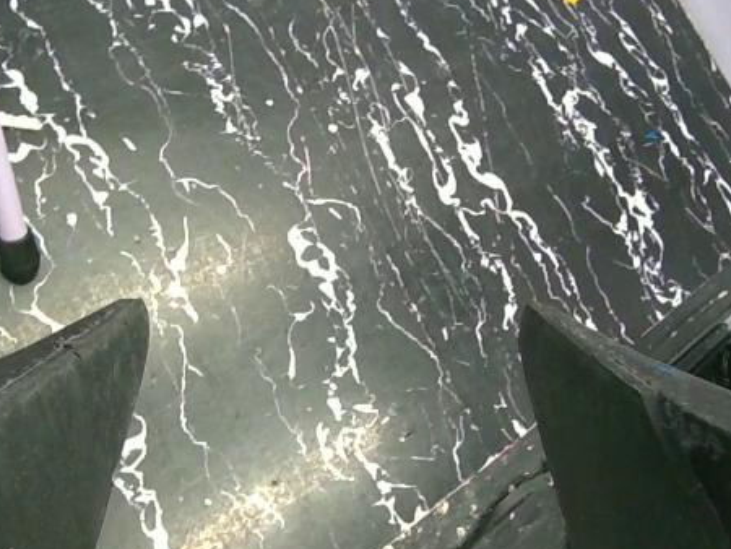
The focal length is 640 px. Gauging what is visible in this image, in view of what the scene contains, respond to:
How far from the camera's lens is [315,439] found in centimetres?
39.1

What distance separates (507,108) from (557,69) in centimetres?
8.6

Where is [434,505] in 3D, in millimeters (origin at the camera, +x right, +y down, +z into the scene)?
(44, 148, 418)

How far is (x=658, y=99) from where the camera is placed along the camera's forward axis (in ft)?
2.112

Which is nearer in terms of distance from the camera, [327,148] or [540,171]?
[327,148]

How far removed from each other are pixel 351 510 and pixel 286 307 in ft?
0.423

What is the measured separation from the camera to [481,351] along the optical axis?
464 mm

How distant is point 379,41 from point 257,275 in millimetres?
222

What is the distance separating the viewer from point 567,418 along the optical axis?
0.123m

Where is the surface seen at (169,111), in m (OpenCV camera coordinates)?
(-0.126, -0.105, 0.399)

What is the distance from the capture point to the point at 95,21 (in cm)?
39.0

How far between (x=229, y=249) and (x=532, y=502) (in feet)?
0.899

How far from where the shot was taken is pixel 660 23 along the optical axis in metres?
0.683

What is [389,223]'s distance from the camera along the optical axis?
45.5 cm

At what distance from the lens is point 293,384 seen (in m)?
0.393

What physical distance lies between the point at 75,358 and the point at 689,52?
0.758 m

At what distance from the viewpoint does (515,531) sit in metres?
0.444

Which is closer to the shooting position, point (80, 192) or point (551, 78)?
point (80, 192)

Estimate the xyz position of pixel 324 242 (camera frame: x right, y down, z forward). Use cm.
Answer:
(-2.8, -2.2, 42.7)

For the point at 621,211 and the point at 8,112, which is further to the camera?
the point at 621,211

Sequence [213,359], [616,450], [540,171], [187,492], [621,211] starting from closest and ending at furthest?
[616,450], [187,492], [213,359], [540,171], [621,211]

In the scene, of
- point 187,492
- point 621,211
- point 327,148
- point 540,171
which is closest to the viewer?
point 187,492

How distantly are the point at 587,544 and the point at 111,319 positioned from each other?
0.321 feet
